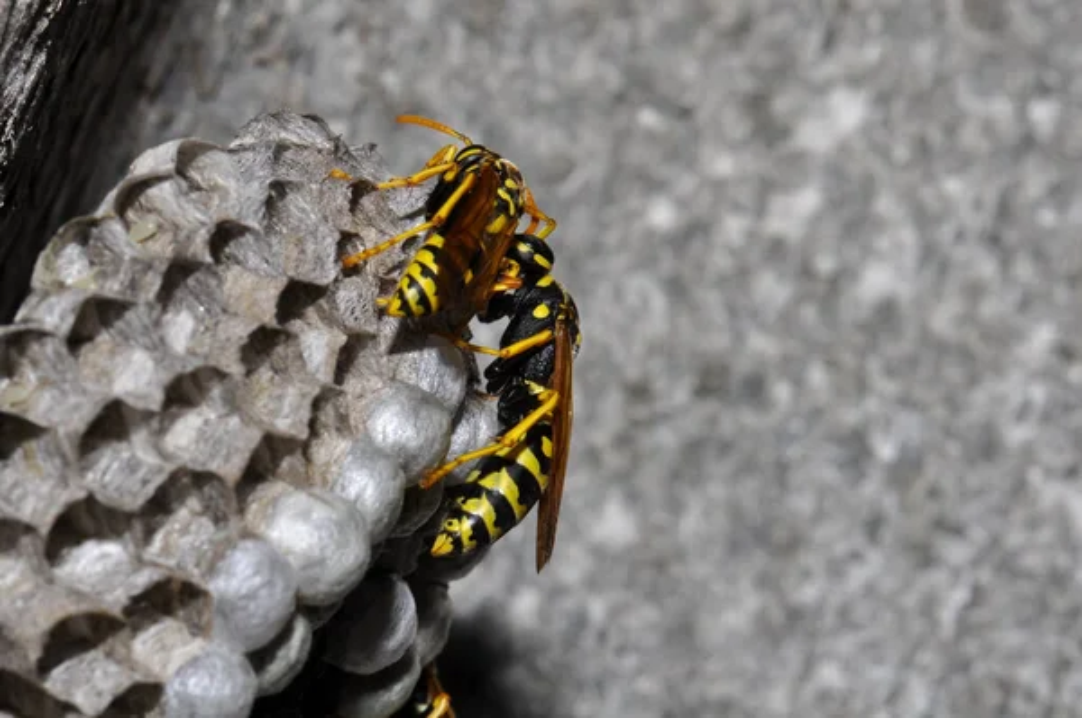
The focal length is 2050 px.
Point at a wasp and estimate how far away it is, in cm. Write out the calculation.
Pixel: (520, 412)
Edge pixels: (491, 542), (549, 249)
Size in pixels = sqrt((549 - 491)^2 + (542 - 249)^2) = 299 px
Real size: about 1.4 cm
Distance from the camera = focal length * real size / size in pixels = 2050 * 1.4 / 299 = 9.6 cm
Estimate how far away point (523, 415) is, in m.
0.096
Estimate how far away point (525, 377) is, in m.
0.098
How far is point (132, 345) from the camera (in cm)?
7.9
